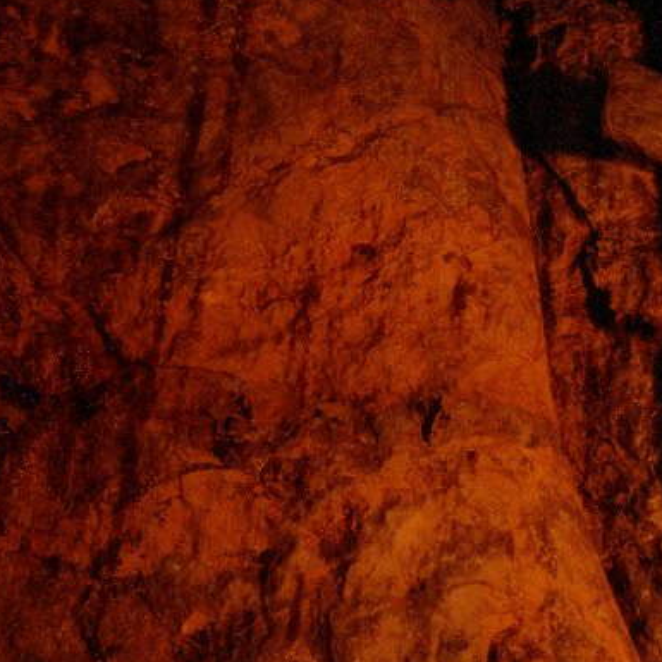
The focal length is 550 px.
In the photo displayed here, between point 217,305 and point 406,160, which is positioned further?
point 406,160

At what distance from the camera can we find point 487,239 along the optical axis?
1550 mm

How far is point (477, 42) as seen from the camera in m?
1.86

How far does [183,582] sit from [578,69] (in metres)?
1.95

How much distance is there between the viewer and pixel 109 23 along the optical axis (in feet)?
4.99

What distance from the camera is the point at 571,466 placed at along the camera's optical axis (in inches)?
58.7

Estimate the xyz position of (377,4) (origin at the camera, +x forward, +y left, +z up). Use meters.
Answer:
(1.70, -0.14, 0.96)

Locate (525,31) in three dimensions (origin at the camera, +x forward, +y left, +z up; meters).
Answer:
(1.97, -0.67, 1.03)

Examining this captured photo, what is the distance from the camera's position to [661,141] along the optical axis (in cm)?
154

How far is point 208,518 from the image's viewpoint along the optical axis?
1.29 metres

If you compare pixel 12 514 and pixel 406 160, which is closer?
pixel 12 514

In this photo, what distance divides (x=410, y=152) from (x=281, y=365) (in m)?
0.70

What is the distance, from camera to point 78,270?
1.39 m

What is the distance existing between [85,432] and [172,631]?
51 cm

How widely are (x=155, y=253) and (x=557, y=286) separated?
1131 millimetres

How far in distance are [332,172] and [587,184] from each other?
0.78m

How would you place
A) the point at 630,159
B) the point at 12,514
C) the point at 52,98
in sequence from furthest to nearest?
the point at 630,159 > the point at 52,98 > the point at 12,514

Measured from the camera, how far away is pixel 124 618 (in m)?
1.22

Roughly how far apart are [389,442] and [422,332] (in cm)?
30

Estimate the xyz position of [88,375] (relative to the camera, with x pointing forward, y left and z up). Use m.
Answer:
(1.36, 0.60, -0.11)

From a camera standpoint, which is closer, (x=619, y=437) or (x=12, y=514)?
(x=12, y=514)

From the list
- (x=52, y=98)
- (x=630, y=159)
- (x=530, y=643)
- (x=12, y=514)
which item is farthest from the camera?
(x=630, y=159)

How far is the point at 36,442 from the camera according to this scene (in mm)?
1333
